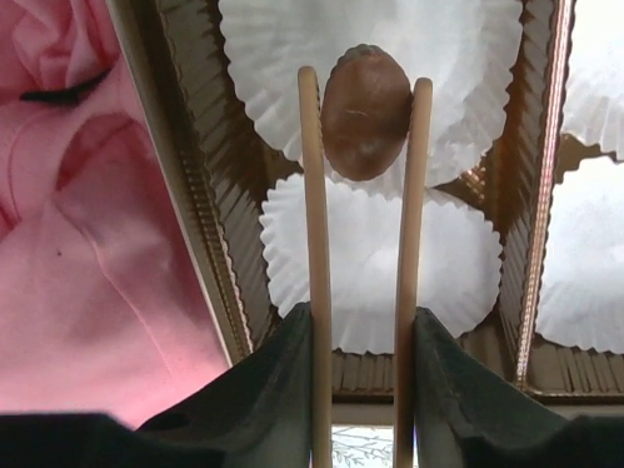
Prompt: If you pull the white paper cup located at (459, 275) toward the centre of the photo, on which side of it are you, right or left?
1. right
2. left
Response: 2.

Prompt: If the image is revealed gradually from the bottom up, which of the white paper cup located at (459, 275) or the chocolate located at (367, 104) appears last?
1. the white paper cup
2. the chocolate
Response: 2.

